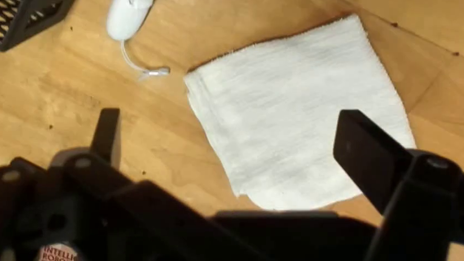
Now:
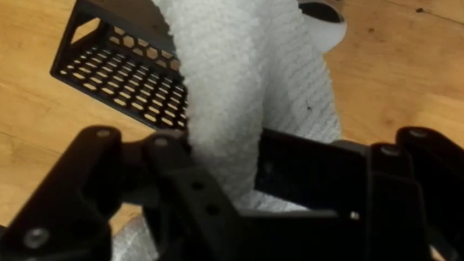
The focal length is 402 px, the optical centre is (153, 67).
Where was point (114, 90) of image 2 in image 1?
out of view
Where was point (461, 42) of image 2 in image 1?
[301, 1]
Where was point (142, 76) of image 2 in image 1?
out of view
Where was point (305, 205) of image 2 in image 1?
on the gripper
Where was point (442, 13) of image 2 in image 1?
out of view
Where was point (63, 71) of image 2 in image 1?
out of view
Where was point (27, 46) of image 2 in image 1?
out of view
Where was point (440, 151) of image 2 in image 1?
on the gripper
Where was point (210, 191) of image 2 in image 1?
on the gripper
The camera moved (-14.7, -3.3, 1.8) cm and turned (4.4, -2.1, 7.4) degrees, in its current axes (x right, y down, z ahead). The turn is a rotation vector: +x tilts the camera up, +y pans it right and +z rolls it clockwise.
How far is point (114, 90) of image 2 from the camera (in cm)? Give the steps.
In image 1: out of view, so can't triangulate
Depth by eye ~ 37.8 cm
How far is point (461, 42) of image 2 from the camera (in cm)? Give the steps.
In image 1: (301, 1)
Lens distortion: small
Without the rotation = (301, 1) rotated by (-4.4, 2.1, -7.4) degrees = (308, 12)
Shift in x = 308 - 461 = -153 px
Pixels from centre = 308 - 153 = 155 px
Depth = (focal length * move right - pixels from centre * move ahead) / shift = (402 * (-14.7) - 155 * 1.8) / (-153) = (-5909.4 - 279) / (-153) = -6188.4 / (-153) = 40.4 cm
